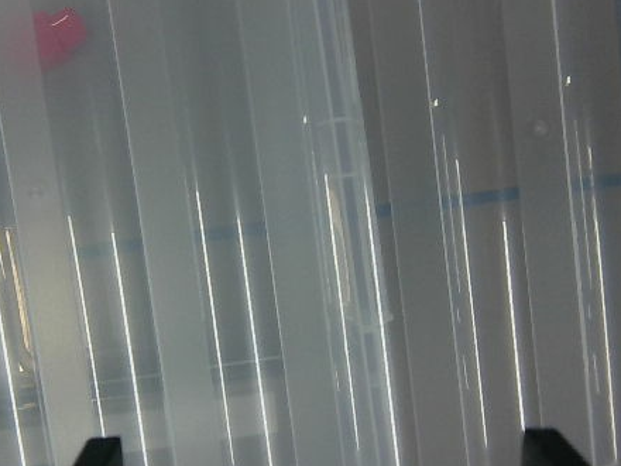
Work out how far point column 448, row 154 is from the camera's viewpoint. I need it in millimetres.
Maybe 503 mm.
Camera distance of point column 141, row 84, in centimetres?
It's roughly 47.8 cm from the lens.
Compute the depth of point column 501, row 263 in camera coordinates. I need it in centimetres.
Roughly 51.6 cm from the viewpoint.
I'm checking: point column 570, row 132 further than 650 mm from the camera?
No.
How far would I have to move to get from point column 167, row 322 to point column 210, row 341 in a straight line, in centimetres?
Close to 3.6 cm.
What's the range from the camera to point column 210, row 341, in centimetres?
About 50.5 cm.
